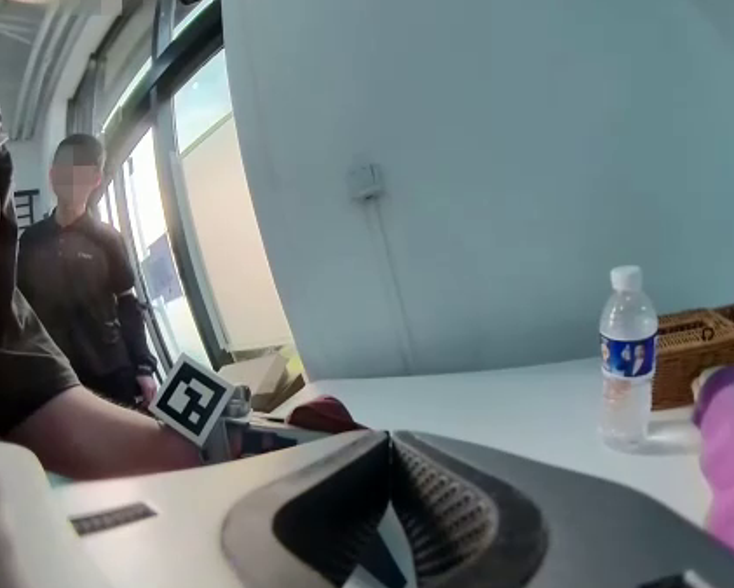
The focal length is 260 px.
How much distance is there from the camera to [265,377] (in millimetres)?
718

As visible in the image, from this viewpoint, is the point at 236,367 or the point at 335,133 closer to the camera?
the point at 335,133

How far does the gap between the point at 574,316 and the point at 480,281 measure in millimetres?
257

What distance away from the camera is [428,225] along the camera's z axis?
0.63 meters

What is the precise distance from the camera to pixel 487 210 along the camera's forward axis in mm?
568

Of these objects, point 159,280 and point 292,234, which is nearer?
point 292,234

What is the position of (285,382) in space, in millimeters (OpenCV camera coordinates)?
(-247, 265, 751)

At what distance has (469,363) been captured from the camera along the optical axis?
26.12 inches

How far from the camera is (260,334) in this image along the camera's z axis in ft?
4.42

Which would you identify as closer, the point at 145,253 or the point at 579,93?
the point at 579,93

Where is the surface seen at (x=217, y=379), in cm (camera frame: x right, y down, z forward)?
(-14.0, 7.8, 22.2)

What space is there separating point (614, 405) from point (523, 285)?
0.39 metres

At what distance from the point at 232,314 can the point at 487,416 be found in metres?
1.39

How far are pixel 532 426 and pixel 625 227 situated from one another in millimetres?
516

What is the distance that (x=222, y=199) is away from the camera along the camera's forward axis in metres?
1.26

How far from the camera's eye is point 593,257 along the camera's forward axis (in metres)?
0.49

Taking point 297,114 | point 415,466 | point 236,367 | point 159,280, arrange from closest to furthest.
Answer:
point 415,466, point 297,114, point 236,367, point 159,280

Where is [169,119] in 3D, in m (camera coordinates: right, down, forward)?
(-1.278, -1.120, 1.310)

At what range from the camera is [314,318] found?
0.80 meters

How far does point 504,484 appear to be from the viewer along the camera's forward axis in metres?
0.06

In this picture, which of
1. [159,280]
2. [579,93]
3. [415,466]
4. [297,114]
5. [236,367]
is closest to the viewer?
[415,466]

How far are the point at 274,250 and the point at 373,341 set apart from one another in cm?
41.2

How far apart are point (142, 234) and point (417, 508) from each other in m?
2.29
